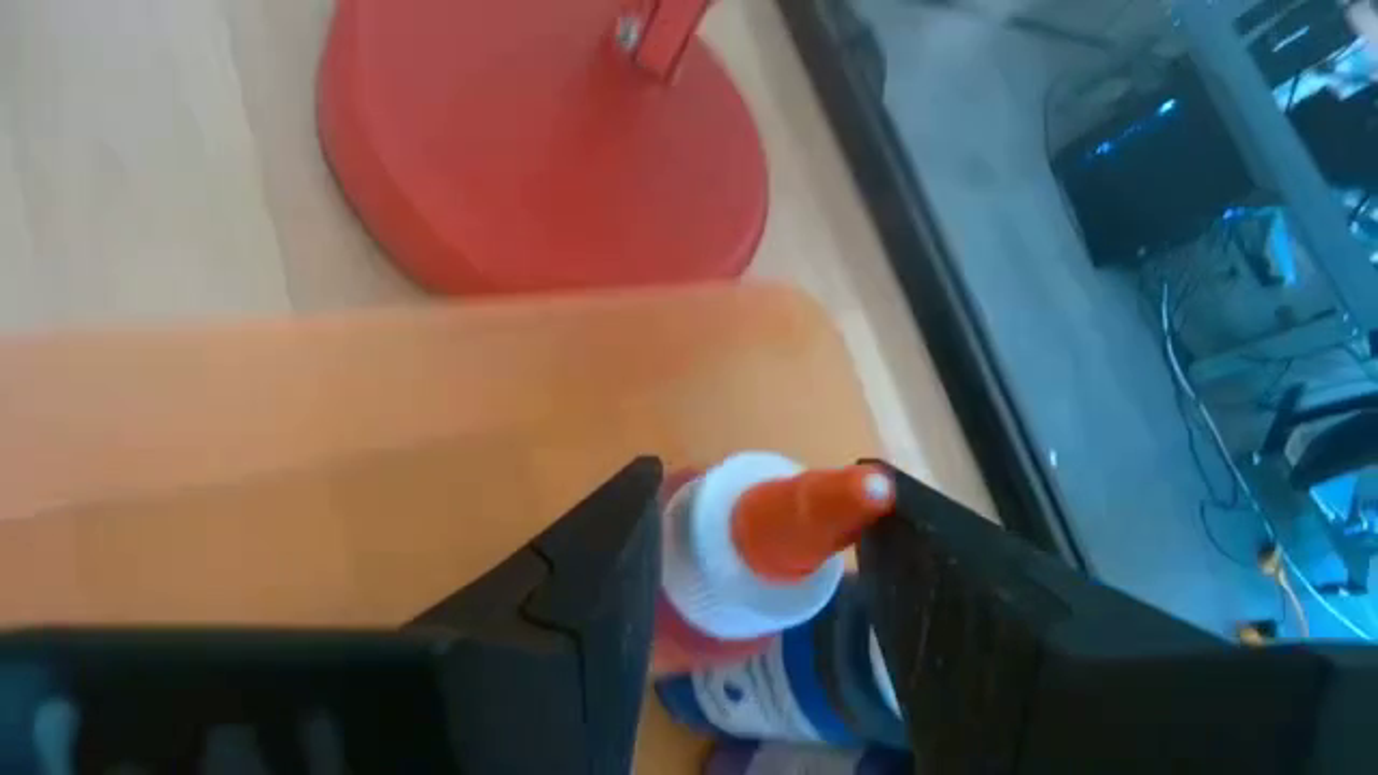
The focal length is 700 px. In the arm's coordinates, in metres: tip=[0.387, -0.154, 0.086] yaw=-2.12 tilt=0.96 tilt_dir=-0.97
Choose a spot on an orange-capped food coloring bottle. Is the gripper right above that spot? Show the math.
Orange-capped food coloring bottle: at (767, 517)
Going straight down, the gripper lands at: (759, 505)
Error right in the image ≈ -0.005 m
Error up in the image ≈ -0.005 m
Image right, in the arm's axes = (cos(yaw), sin(yaw)) = (cos(-2.12), sin(-2.12)) = (-0.522, -0.853)
Image up, in the arm's axes = (-sin(yaw), cos(yaw)) = (0.853, -0.522)
Move = error right * image right + error up * image up = -0.005 * (-0.522, -0.853) + (-0.005) * (0.853, -0.522) = (-0.002, 0.007) m
Goal = tip + move = (0.387, -0.154) + (-0.002, 0.007) = (0.385, -0.147) m
Distance to move = sqrt((-0.002)^2 + 0.007^2) = 0.007 m
Lined up (within 0.02 m)? 0.007 < 0.02, so yes
